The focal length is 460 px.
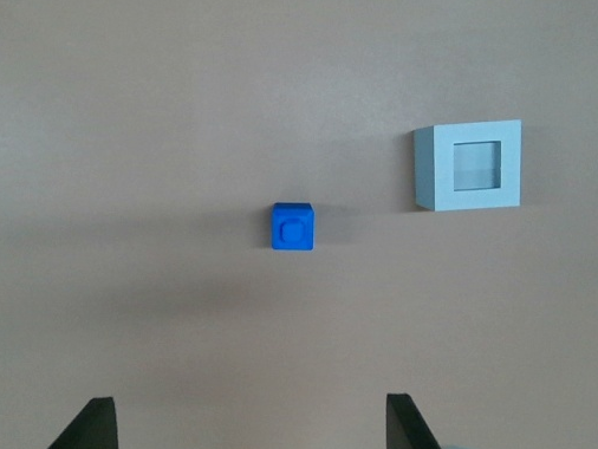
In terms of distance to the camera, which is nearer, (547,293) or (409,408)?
(409,408)

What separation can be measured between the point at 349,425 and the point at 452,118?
42.1 centimetres

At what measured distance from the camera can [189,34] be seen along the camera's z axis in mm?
534

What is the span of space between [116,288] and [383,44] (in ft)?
1.466

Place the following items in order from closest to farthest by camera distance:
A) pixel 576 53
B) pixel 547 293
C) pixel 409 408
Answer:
pixel 409 408, pixel 576 53, pixel 547 293

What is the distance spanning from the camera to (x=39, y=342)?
23.03 inches

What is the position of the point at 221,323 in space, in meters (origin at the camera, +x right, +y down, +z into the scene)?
(-0.101, 0.129, 0.587)

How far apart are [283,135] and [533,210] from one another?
324mm

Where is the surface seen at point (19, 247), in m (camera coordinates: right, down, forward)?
(-0.357, 0.029, 0.566)

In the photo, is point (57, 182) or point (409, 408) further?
point (57, 182)

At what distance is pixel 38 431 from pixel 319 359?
0.402 m

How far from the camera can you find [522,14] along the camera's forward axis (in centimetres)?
53.9

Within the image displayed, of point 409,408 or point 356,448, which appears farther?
point 356,448

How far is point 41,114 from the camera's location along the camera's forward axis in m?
0.542

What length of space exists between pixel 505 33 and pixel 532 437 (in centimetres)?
52.7

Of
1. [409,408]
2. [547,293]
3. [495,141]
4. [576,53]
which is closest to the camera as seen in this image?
[409,408]

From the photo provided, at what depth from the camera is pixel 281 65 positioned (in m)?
0.541

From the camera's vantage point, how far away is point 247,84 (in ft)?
1.783

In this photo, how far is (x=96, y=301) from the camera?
1.898 ft

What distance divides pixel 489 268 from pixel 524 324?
0.296 ft

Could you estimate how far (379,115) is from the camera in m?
0.552

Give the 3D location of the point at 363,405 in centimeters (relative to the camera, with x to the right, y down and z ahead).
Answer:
(8.6, 24.4, 60.8)

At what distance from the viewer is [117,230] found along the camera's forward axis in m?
0.566
